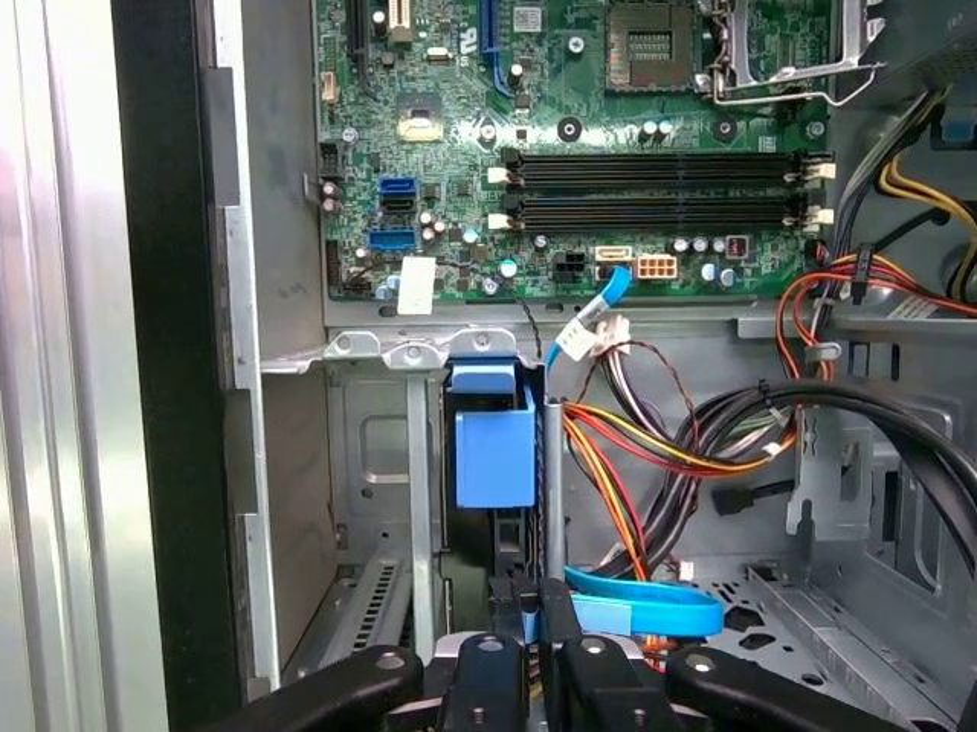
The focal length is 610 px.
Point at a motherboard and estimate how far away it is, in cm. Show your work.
Position in the image: (538, 145)
Edges: (319, 150), (823, 150)
Apparent span = 823 - 319 = 504 px
Real span ≈ 24.4 cm
Depth = focal length * real span / apparent span = 610 * 24.4 / 504 = 29.5 cm
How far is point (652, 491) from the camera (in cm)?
32.2
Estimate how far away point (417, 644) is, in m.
0.171
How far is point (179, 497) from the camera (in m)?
0.147
